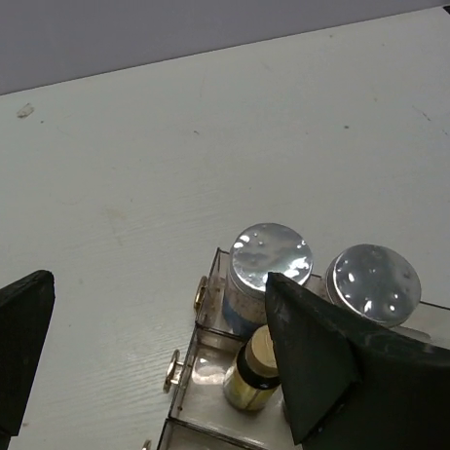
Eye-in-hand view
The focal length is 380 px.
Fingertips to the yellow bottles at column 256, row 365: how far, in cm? 12.0 centimeters.
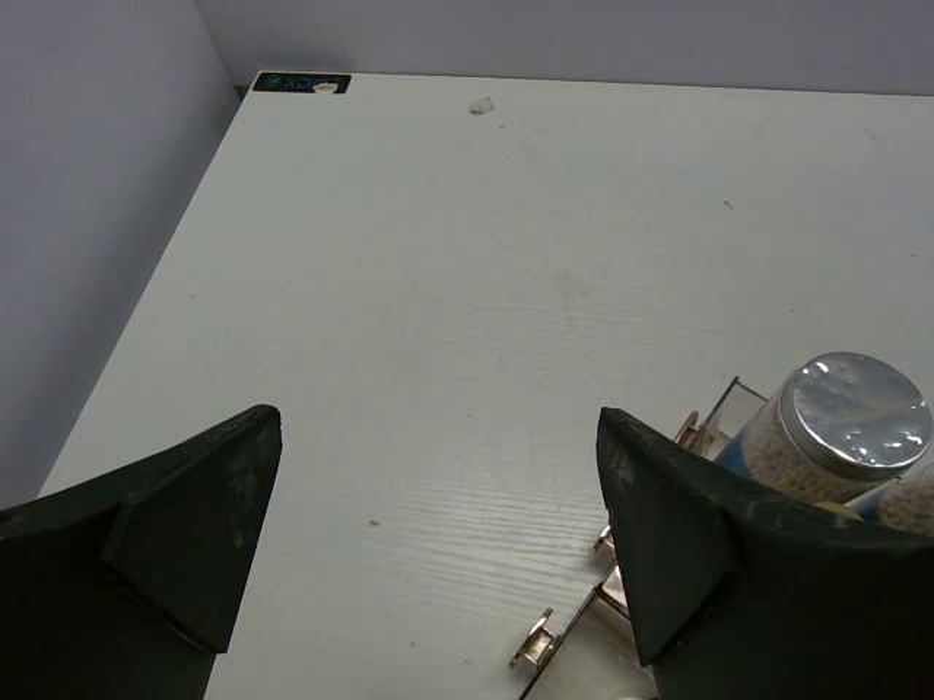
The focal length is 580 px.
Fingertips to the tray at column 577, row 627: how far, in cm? 25.8 centimeters.
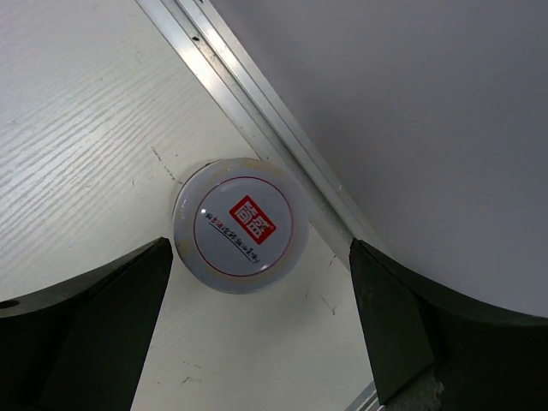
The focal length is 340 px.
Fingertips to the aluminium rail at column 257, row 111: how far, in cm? 13.5 centimeters.
